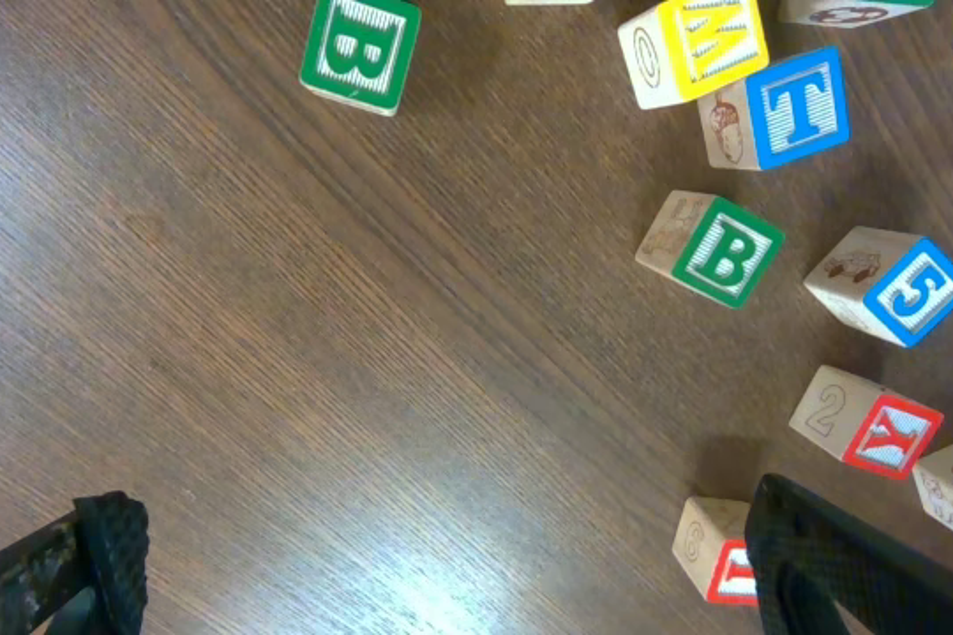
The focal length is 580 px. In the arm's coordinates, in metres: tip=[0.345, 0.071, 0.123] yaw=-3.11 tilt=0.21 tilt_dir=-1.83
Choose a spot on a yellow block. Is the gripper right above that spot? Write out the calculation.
Yellow block: at (713, 27)
Where the gripper would land: (405, 320)
Error right in the picture ~ 0.092 m
Error up in the picture ~ 0.100 m
Picture right, in the arm's axes = (cos(yaw), sin(yaw)) = (cos(-3.11), sin(-3.11)) = (-1.000, -0.032)
Picture up, in the arm's axes = (-sin(yaw), cos(yaw)) = (0.032, -1.000)
Move = error right * picture right + error up * picture up = 0.092 * (-1.000, -0.032) + 0.100 * (0.032, -1.000) = (-0.089, -0.103) m
New position = tip + move = (0.345, 0.071) + (-0.089, -0.103) = (0.256, -0.032) m
Distance to move = sqrt((-0.089)**2 + (-0.103)**2) = 0.136 m
Lined up (within 0.02 m)? 0.136 >= 0.02, so no
